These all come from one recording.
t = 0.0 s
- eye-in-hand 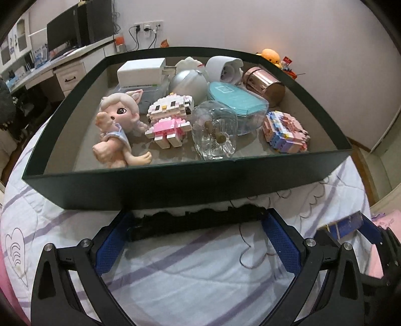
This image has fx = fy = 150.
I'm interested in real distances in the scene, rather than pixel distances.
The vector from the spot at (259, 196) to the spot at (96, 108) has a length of 22.4 centimetres.
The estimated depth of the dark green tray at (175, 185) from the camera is 8.0 centimetres.
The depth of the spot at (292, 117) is 15.3 centimetres.
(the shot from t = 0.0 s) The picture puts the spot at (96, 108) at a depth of 17.0 centimetres.
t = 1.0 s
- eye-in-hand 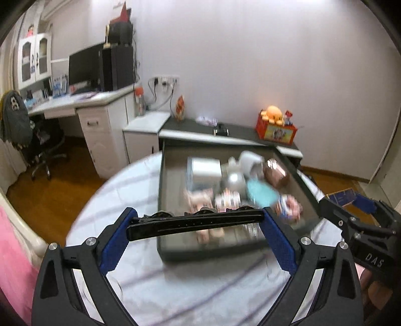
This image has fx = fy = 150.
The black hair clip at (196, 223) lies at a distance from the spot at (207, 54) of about 132.2 centimetres.
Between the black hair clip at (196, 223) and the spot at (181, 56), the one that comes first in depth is the black hair clip at (196, 223).
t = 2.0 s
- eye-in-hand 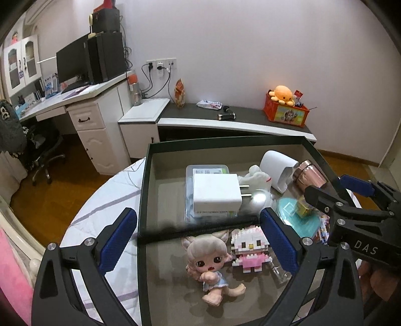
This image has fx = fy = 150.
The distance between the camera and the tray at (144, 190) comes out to 16.3 centimetres.
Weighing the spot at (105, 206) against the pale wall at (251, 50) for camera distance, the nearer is the spot at (105, 206).
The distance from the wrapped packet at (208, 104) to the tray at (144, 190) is 110.5 centimetres.
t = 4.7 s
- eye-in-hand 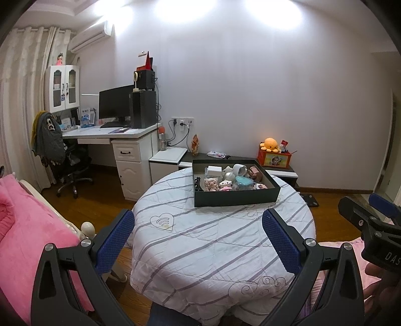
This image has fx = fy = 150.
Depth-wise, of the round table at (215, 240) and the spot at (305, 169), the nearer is the round table at (215, 240).
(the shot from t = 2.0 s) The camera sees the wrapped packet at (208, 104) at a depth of 113.6 centimetres.
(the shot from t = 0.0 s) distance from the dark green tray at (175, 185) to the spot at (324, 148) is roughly 16.5 centimetres
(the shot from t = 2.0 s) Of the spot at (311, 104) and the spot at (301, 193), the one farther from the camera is the spot at (311, 104).
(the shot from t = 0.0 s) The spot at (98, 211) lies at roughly 10.1 centimetres from the camera.
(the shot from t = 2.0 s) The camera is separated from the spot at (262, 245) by 13.1 centimetres.
